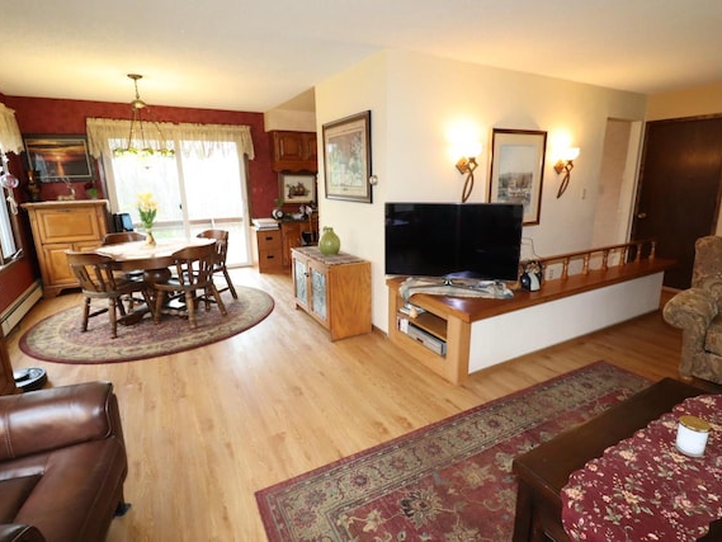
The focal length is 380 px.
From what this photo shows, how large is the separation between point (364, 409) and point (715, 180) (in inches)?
187

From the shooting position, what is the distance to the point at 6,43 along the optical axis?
2.90 m

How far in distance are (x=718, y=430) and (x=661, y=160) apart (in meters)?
4.48

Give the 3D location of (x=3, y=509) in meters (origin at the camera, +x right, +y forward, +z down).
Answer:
(-1.11, 1.21, 0.74)

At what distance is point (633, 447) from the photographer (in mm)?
1378

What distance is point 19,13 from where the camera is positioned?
238 centimetres

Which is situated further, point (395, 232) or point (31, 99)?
point (31, 99)

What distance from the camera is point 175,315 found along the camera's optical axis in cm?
414

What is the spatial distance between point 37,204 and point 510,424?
556 centimetres

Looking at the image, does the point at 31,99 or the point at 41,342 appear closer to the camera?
the point at 41,342

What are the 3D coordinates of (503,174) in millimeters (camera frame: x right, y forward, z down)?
(1399, 3697, -947)

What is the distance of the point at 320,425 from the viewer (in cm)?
236

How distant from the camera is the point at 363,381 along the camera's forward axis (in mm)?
2858

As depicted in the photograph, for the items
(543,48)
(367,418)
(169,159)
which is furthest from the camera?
(169,159)

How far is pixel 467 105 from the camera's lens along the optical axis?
336cm

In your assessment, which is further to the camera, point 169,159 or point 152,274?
point 169,159

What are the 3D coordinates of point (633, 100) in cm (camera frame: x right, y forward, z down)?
(333, 456, -208)

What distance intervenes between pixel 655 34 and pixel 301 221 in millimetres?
4754

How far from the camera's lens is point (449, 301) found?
2825 mm

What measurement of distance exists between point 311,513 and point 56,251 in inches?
193

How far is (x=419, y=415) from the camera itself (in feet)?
7.94

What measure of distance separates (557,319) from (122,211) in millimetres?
5731

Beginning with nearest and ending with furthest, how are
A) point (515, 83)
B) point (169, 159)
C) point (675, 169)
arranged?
point (515, 83), point (675, 169), point (169, 159)
